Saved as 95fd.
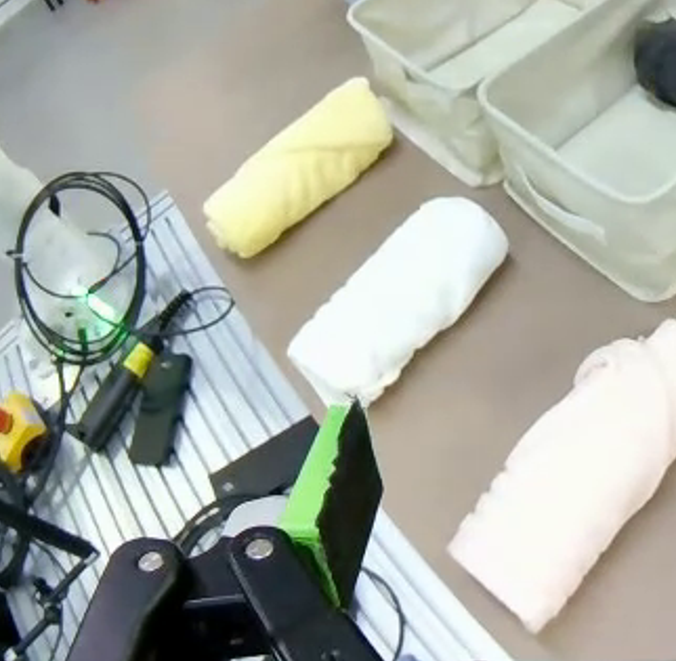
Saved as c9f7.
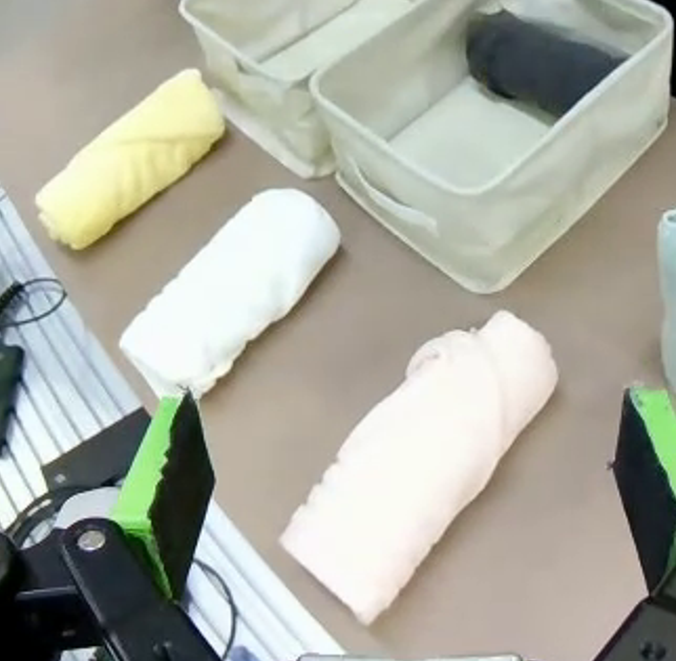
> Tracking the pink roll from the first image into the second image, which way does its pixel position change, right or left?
Left.
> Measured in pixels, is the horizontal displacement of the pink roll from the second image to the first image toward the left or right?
Right.
